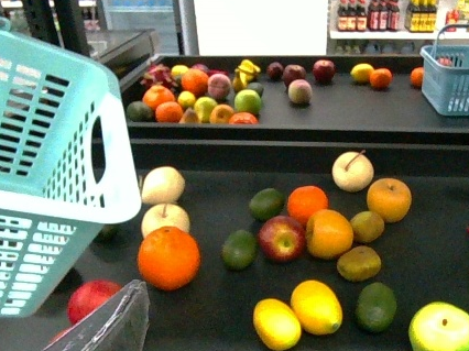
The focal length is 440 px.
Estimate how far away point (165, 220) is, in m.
0.766
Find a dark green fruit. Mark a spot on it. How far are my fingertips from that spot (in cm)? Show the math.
Where the fingertips would meet: pixel (321, 298), depth ≈ 10.0 cm
Dark green fruit: pixel (377, 306), depth ≈ 61.6 cm
Forward = object depth − fingertip depth = 61.6 − 10.0 = 51.6 cm
Right of the fingertips ≈ 11.8 cm
Down from the fingertips ≈ 12.7 cm
Straight-line distance = √(forward² + right² + down²) = √(51.6² + 11.8² + 12.7²) = 54.4 cm
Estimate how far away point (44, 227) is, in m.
0.379
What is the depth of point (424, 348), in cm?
55.9
